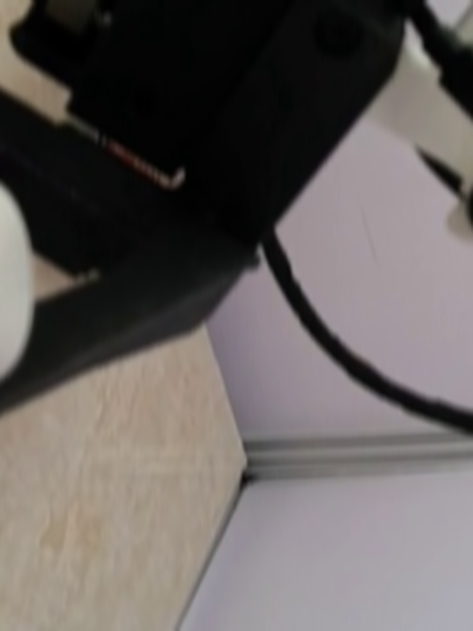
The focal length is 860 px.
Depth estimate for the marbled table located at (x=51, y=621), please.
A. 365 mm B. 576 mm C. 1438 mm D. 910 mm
B. 576 mm
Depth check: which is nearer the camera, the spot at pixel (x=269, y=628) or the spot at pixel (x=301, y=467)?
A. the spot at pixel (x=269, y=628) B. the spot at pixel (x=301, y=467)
A. the spot at pixel (x=269, y=628)
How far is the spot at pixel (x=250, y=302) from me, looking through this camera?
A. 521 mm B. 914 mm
B. 914 mm
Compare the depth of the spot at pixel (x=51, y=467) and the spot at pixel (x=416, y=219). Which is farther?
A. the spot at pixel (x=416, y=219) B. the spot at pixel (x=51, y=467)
A. the spot at pixel (x=416, y=219)
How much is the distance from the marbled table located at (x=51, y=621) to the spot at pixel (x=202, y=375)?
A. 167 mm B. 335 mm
B. 335 mm
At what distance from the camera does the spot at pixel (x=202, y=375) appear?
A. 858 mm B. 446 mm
A. 858 mm
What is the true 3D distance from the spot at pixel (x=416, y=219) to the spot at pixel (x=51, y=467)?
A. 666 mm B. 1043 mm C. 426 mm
C. 426 mm
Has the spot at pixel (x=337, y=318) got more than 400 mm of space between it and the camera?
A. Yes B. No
A. Yes
